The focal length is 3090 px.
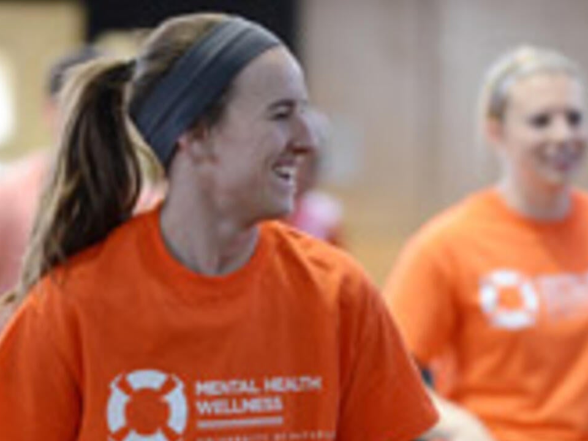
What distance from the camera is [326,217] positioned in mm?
12656

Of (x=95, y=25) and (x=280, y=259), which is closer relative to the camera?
(x=280, y=259)

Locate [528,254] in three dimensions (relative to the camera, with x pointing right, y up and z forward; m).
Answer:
(0.58, -0.08, 7.66)

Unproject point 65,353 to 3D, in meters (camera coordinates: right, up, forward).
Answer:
(-0.36, -0.21, 4.82)

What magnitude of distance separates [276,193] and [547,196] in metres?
3.09

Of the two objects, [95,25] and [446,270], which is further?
[95,25]

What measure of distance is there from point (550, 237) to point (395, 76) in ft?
40.1

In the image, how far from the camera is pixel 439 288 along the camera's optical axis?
7550mm

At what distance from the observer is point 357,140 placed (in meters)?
20.2

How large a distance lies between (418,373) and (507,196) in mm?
2708

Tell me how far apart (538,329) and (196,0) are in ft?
7.62

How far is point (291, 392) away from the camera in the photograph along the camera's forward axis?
499 cm

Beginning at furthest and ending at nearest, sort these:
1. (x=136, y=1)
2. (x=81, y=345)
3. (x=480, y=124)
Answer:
(x=136, y=1)
(x=480, y=124)
(x=81, y=345)

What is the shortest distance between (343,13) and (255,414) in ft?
48.7

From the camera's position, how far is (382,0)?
19.8 meters

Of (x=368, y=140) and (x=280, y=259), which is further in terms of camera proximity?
(x=368, y=140)

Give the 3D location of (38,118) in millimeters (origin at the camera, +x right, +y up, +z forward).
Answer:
(-1698, 677, 20519)

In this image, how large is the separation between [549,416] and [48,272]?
8.57ft

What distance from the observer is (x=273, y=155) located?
4.85 metres

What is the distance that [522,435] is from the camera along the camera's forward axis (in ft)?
24.4

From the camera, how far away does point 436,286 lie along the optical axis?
297 inches

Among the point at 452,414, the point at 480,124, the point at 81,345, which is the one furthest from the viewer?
the point at 480,124

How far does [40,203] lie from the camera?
5364 mm
